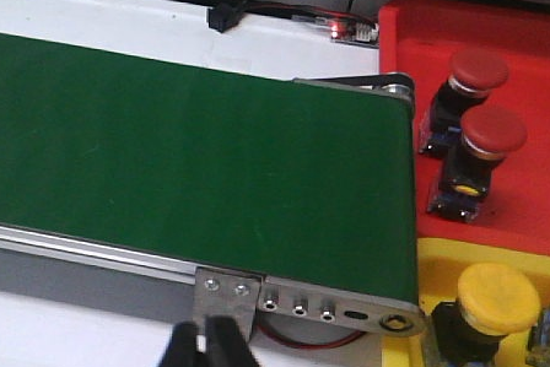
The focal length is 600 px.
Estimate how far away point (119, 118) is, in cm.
36.4
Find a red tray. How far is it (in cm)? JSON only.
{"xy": [539, 208], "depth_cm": 42.3}
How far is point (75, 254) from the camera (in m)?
0.314
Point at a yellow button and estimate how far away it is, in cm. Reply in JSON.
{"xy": [499, 297], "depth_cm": 28.7}
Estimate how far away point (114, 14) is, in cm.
54.6
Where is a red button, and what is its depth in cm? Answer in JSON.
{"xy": [479, 69], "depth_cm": 39.5}
